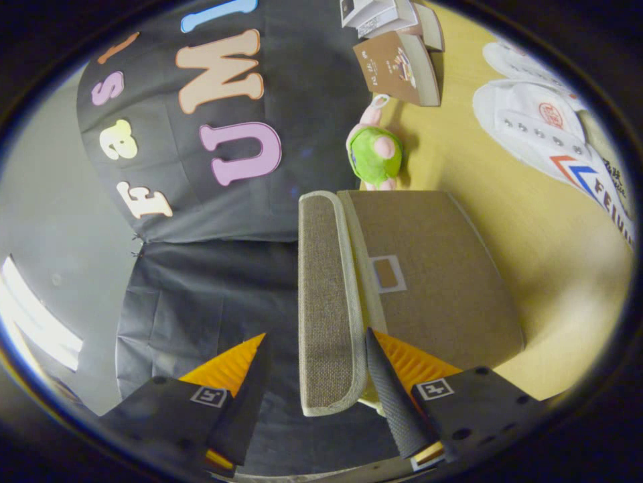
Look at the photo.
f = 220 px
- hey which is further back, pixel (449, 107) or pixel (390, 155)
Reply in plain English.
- Pixel (390, 155) is more distant.
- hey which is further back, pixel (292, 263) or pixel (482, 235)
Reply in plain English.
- Pixel (292, 263) is more distant.
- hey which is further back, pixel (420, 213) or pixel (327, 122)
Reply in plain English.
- Pixel (327, 122) is more distant.
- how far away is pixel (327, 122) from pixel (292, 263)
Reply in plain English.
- Estimated: 67.5 centimeters.
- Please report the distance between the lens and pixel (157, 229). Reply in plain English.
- About 98.4 centimeters.
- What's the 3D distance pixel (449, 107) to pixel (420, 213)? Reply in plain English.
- It comes to 20.6 centimeters.
